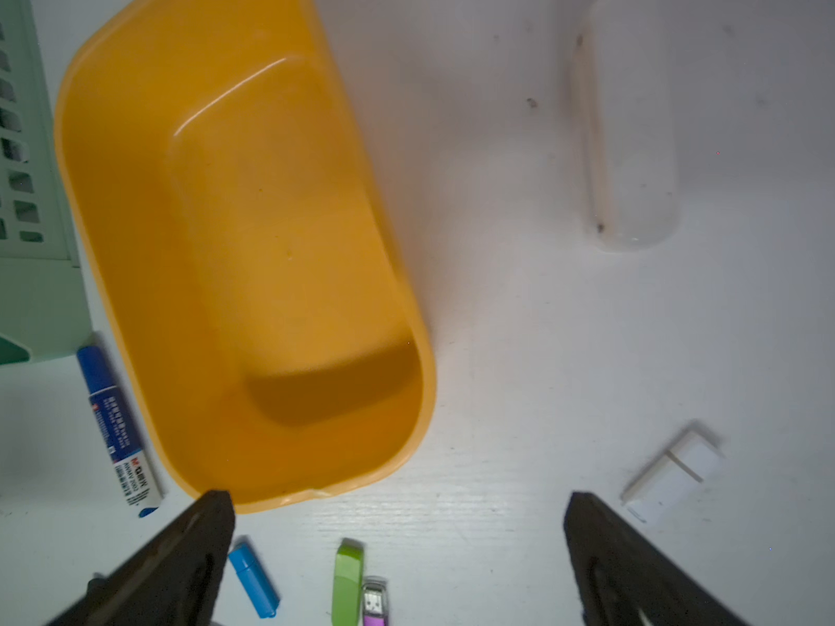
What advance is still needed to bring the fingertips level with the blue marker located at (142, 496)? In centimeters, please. Still 12cm.
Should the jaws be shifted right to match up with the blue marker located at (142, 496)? no
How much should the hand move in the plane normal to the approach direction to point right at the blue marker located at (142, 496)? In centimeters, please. Move the gripper 19cm to the left and 15cm down.
